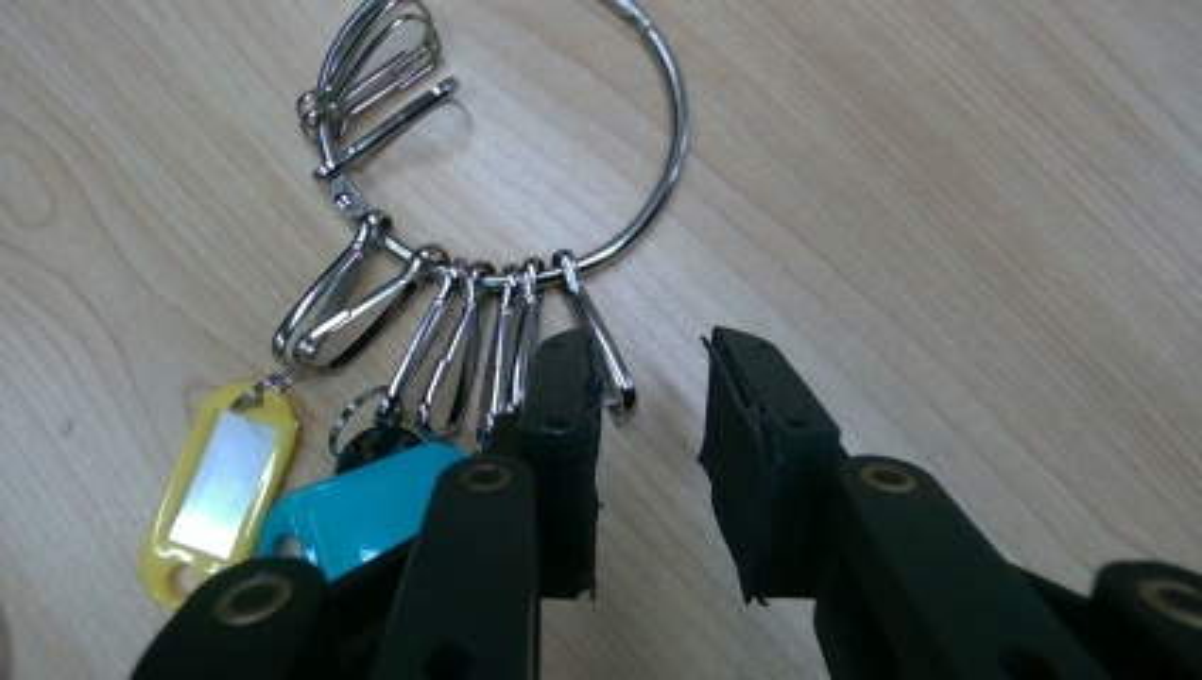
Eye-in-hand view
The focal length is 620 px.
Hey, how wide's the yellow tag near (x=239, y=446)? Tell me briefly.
2.1 cm
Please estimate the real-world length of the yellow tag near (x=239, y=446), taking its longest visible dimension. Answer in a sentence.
It measures roughly 4.1 cm.
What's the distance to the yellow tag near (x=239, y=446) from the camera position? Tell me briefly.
About 12.7 cm from the camera.
